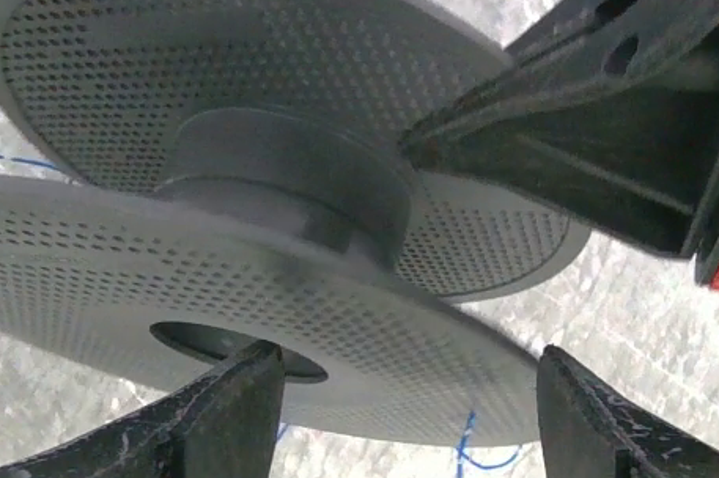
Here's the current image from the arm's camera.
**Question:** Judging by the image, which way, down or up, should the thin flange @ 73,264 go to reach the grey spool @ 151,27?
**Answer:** up

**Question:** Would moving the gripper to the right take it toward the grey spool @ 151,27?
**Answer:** nope

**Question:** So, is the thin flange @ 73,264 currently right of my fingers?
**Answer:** nope

